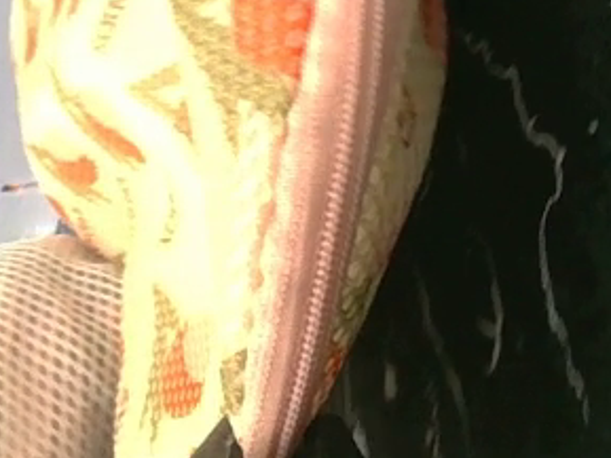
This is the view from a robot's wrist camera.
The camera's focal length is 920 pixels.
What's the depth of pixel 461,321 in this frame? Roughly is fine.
171 mm
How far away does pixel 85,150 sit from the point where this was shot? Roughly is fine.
256 mm
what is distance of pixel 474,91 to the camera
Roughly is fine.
172 mm
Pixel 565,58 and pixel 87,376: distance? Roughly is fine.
145 mm
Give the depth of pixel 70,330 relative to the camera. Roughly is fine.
238 mm
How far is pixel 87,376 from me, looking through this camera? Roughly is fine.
234 mm
